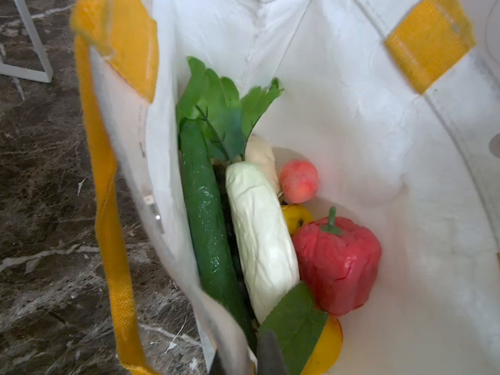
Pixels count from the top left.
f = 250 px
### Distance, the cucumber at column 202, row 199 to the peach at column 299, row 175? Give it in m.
0.100

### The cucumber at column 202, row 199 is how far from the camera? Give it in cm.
19.3

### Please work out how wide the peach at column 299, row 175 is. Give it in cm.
3.6

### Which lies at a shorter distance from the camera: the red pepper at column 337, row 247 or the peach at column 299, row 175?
red pepper

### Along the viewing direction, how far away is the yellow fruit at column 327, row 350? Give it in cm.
21.5

